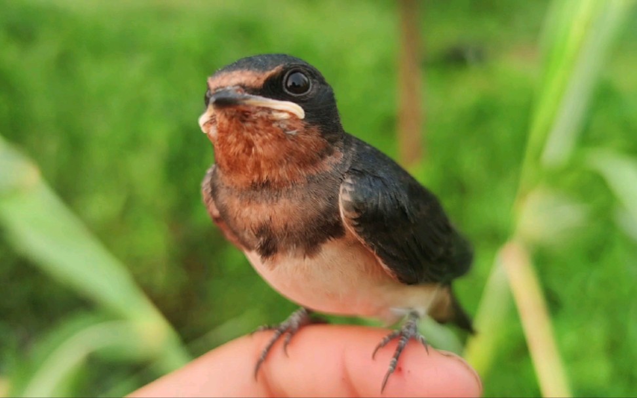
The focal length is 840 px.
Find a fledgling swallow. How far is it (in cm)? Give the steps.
Pixel: (324, 204)
Edges: (209, 78), (468, 330)
Size in pixels = √((468 - 209)² + (330 - 78)²) = 361 px
Actual size ≈ 7.2 cm
Distance = focal length · actual size / size in pixels = 840 · 7.2 / 361 = 16.8 cm
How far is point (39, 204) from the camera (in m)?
0.208
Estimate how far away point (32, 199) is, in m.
0.207
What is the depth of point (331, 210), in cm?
16.6
